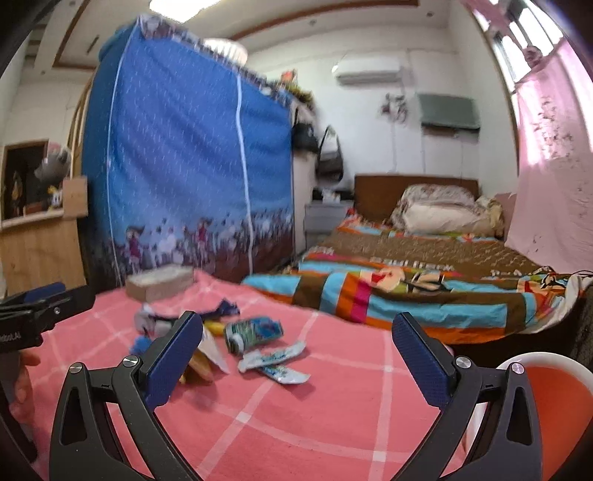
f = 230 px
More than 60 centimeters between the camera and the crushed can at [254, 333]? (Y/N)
N

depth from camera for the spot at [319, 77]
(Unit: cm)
Approx. 233.4 centimeters

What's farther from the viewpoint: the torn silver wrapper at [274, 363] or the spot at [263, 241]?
The spot at [263, 241]

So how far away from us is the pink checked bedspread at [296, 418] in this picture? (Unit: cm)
Approx. 14.4 centimeters

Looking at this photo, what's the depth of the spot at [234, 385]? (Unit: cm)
Approx. 17.6 centimeters

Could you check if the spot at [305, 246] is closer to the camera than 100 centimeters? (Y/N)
N

